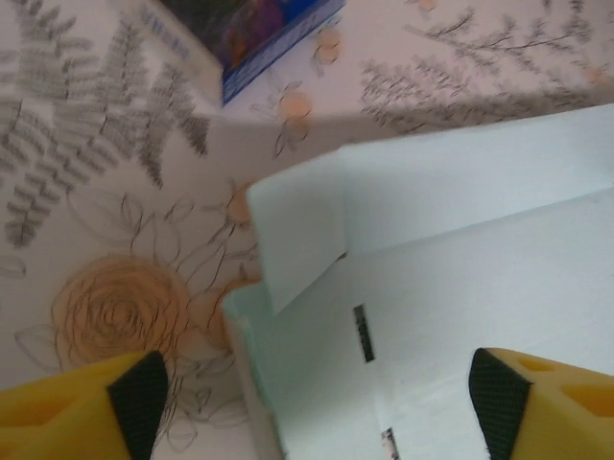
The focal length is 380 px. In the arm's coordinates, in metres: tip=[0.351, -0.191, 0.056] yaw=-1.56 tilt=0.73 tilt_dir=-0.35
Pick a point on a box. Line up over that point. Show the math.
Box: at (223, 42)
Where the gripper would land: (286, 354)
Gap right in the picture ≈ -0.027 m
Gap up in the picture ≈ 0.096 m
Picture right, in the arm's axes = (cos(yaw), sin(yaw)) = (cos(-1.56), sin(-1.56)) = (0.011, -1.000)
Picture up, in the arm's axes = (-sin(yaw), cos(yaw)) = (1.000, 0.011)
Move = gap right * picture right + gap up * picture up = -0.027 * (0.011, -1.000) + 0.096 * (1.000, 0.011) = (0.096, 0.028) m
Goal = tip + move = (0.351, -0.191) + (0.096, 0.028) = (0.447, -0.163) m
Length of the move = sqrt(0.096^2 + 0.028^2) = 0.100 m
Already lined up (within 0.02 m)? 0.100 >= 0.02, so no
